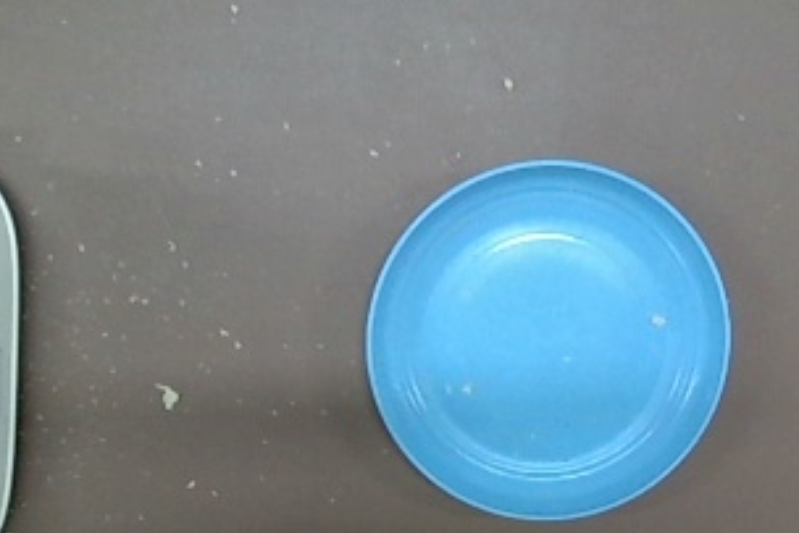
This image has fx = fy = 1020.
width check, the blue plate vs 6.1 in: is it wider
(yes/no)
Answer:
Yes.
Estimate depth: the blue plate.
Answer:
Around 22.4 in.
